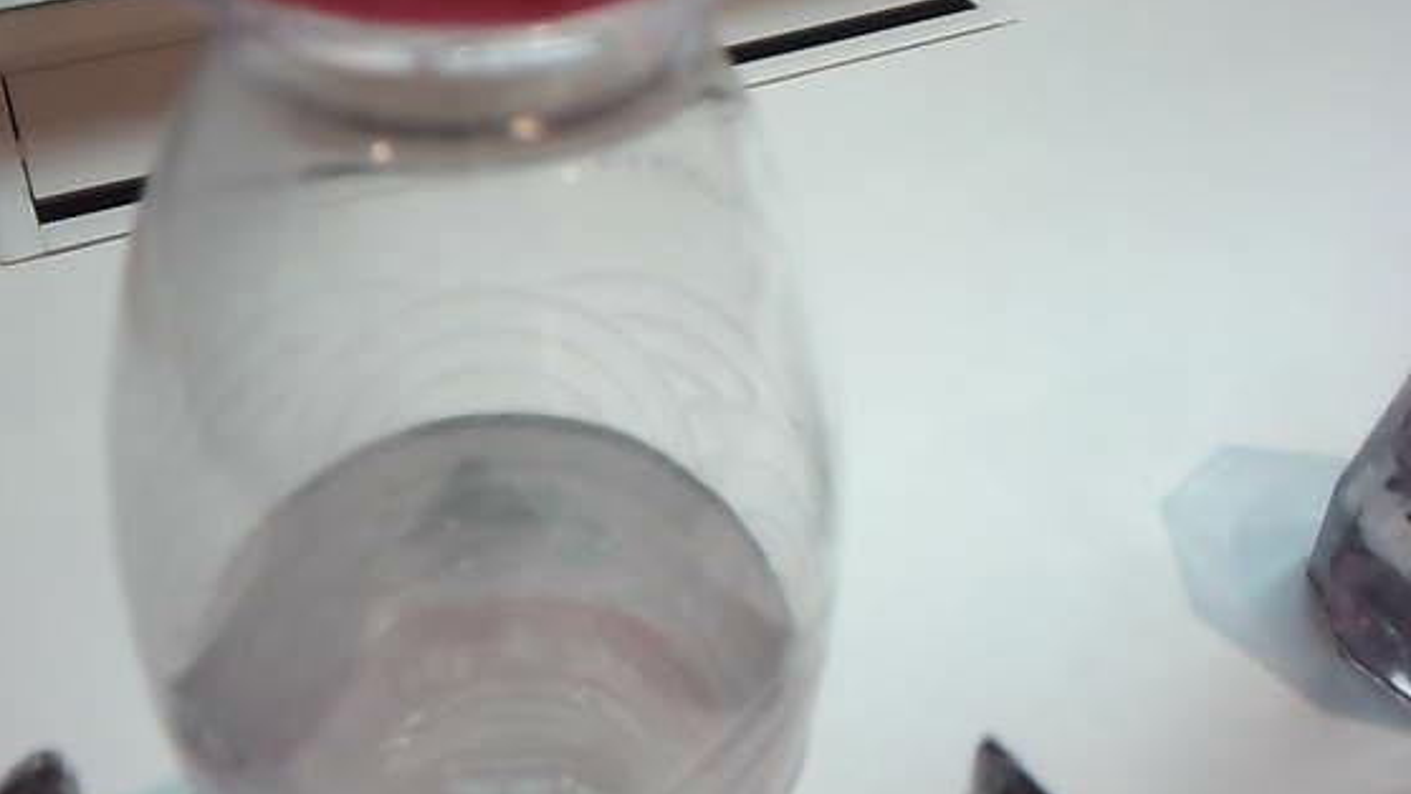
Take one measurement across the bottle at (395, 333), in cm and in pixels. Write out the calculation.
Physical size ≈ 19.8 cm
Edges: (120, 333), (802, 333)
Size in pixels = 802 - 120 = 682 px
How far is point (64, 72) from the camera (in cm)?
42.4
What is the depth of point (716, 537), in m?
0.289
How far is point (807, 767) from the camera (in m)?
0.247
